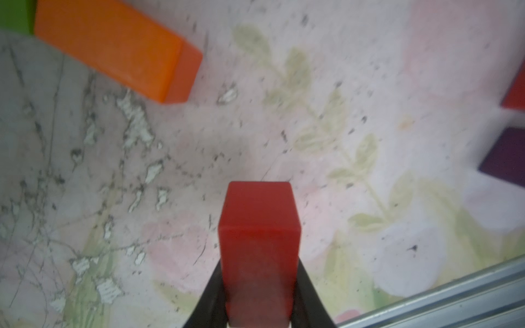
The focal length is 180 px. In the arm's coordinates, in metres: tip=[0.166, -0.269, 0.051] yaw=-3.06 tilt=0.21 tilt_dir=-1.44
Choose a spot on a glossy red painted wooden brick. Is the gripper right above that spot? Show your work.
Glossy red painted wooden brick: at (259, 227)
Going straight down, the gripper lands at: (259, 264)
Gap right in the image: about 0.000 m
Gap up in the image: about 0.037 m
Image right, in the arm's axes = (cos(yaw), sin(yaw)) = (cos(-3.06), sin(-3.06)) = (-0.997, -0.082)
Image up, in the arm's axes = (-sin(yaw), cos(yaw)) = (0.082, -0.997)
Move = gap right * image right + gap up * image up = 0.000 * (-0.997, -0.082) + 0.037 * (0.082, -0.997) = (0.003, -0.037) m
Target = tip + move = (0.166, -0.269) + (0.003, -0.037) = (0.169, -0.306) m
Length of the move = sqrt(0.003^2 + (-0.037)^2) = 0.037 m
Lined up (within 0.02 m)? 0.037 >= 0.02, so no
